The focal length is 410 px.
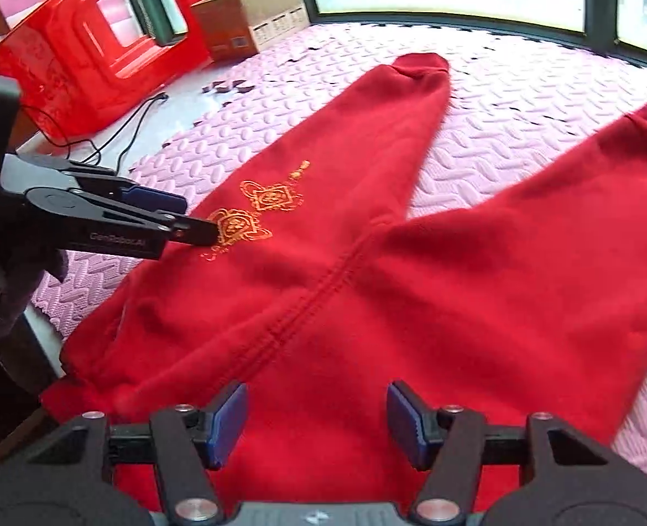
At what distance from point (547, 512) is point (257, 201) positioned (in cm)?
29.7

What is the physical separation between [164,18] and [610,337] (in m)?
1.40

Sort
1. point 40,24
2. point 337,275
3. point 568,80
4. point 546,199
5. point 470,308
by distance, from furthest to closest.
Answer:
1. point 40,24
2. point 568,80
3. point 546,199
4. point 337,275
5. point 470,308

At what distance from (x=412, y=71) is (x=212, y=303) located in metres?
0.34

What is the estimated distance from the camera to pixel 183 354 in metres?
0.21

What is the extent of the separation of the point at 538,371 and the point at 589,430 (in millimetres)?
38

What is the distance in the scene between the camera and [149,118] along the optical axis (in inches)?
24.48

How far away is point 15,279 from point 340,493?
8.56 inches

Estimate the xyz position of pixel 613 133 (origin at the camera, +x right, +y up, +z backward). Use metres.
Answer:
(0.244, 0.114, -0.272)

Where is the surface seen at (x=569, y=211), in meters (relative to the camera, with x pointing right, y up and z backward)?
(0.164, 0.037, -0.239)

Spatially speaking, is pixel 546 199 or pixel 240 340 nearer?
pixel 240 340

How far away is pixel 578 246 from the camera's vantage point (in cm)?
21.7

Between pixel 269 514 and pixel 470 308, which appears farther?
pixel 470 308

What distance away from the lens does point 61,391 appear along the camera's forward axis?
19.6 centimetres

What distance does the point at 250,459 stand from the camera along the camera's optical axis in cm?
16.4

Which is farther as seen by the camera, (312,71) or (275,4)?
(275,4)

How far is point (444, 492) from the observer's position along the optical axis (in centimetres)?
5.8

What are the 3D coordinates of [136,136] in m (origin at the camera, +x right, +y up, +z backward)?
(-0.287, 0.200, -0.569)

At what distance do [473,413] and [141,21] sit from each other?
144.0cm

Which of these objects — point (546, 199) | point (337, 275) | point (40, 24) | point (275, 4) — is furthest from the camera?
point (275, 4)

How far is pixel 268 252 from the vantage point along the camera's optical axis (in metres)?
0.26

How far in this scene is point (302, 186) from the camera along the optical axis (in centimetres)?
32.4

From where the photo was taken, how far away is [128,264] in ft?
1.04
